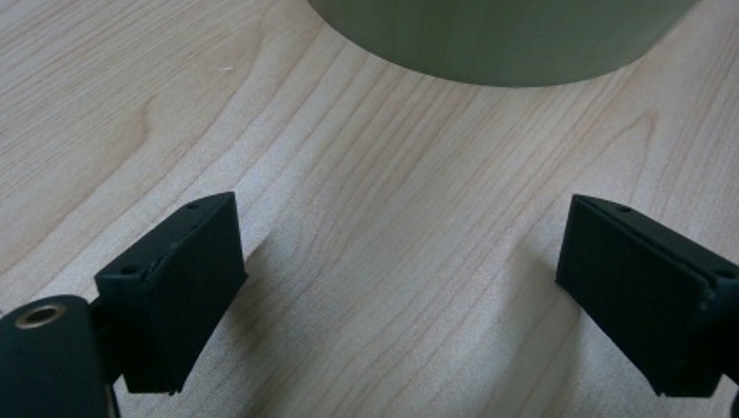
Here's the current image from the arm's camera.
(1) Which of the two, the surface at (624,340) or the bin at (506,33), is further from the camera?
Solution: the bin at (506,33)
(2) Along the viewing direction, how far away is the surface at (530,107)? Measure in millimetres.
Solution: 125 mm
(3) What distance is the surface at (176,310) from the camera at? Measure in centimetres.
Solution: 6.5 cm
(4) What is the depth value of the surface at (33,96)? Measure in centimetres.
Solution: 12.6 cm
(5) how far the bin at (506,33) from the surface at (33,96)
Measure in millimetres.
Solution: 154 mm
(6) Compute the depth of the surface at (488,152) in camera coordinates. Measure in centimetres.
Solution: 11.7 cm
